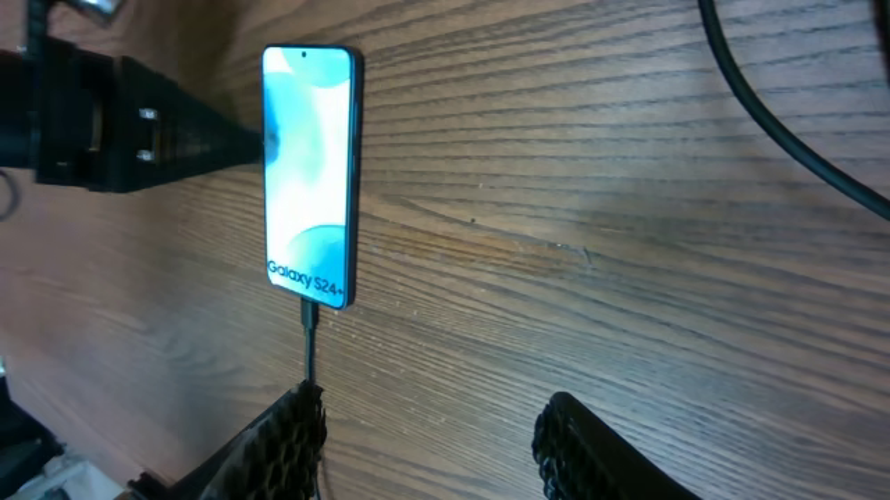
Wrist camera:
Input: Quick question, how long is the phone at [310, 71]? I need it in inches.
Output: 6.1 inches.
